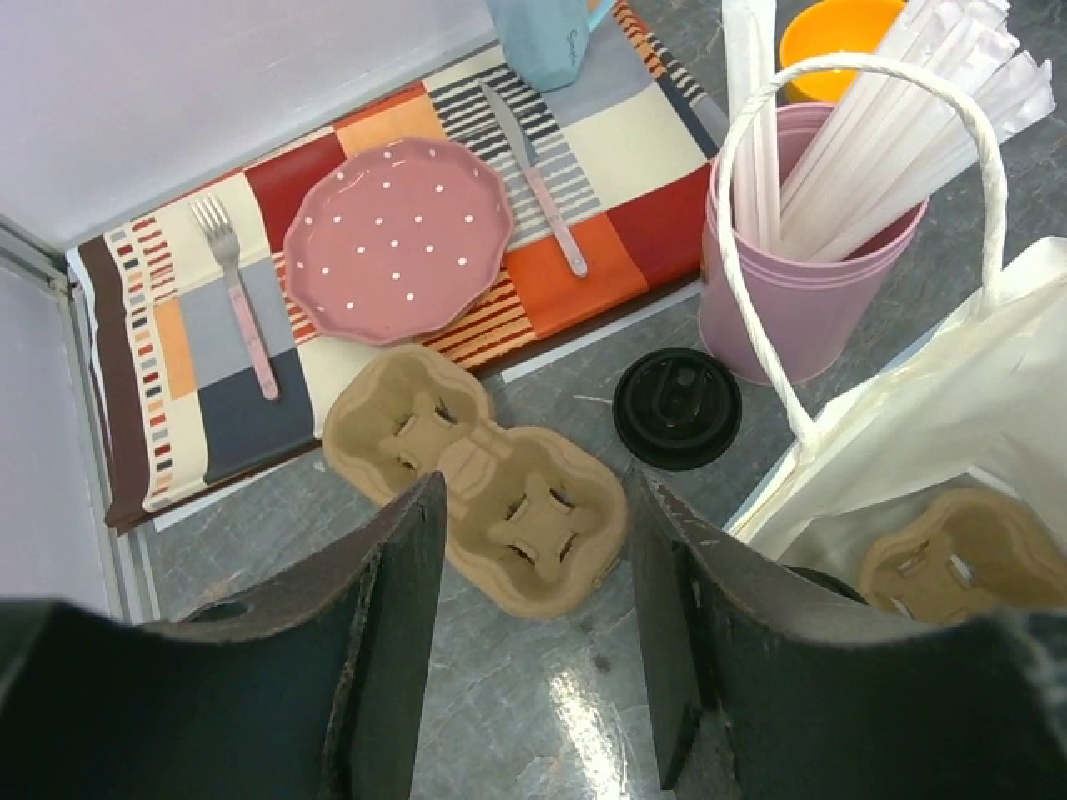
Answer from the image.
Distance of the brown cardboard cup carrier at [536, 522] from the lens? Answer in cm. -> 43.9
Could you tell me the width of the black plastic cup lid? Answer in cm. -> 8.6
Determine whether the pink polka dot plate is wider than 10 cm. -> Yes
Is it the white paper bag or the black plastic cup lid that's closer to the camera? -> white paper bag
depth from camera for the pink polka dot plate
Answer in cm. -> 54.5
